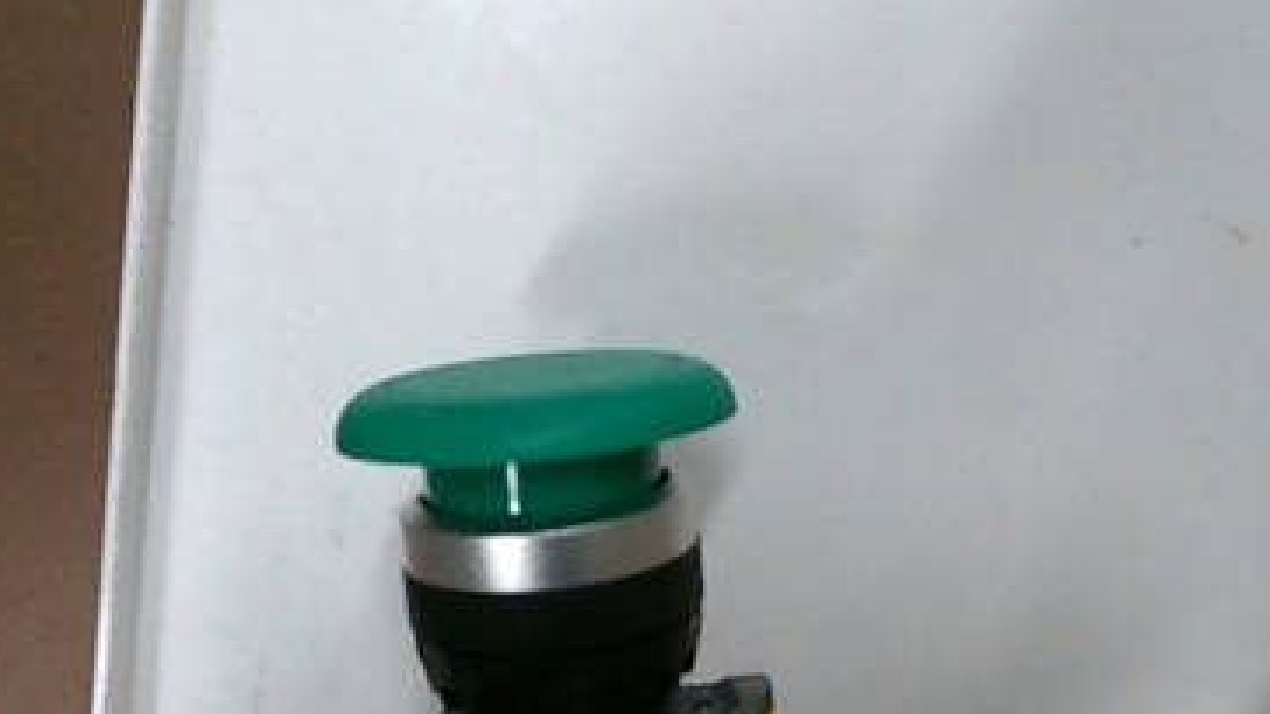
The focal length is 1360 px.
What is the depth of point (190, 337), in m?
0.222
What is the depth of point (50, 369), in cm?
25.5
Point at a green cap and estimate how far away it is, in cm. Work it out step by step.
Position in the image: (526, 439)
Edges: (352, 457), (711, 424)
Span in pixels = √((711 − 352)² + (457 − 424)²) = 361 px
Actual span ≈ 3.4 cm
Distance = focal length × actual span / span in pixels = 1360 × 3.4 / 361 = 12.8 cm
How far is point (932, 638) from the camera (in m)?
0.229
